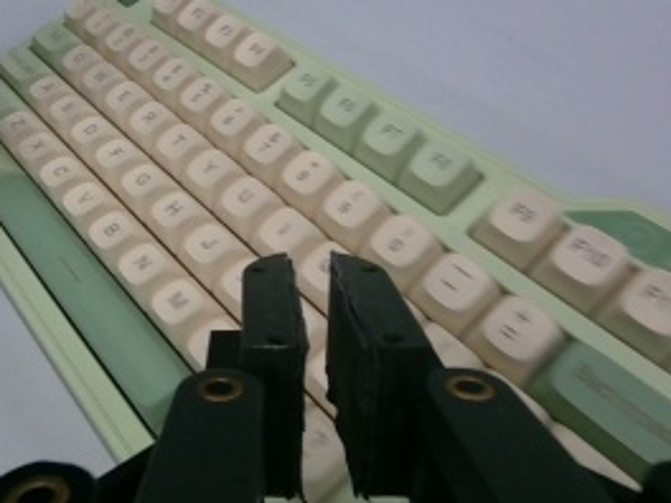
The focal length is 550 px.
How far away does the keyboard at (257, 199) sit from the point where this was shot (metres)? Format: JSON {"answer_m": 0.173}
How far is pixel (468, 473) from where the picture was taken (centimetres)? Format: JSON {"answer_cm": 5.6}
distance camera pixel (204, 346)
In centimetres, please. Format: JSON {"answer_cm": 14.7}
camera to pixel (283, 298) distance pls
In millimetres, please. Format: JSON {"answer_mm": 81}
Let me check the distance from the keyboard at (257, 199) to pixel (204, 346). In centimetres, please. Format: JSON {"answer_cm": 5.1}
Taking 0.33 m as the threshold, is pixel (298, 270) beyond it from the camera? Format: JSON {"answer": false}
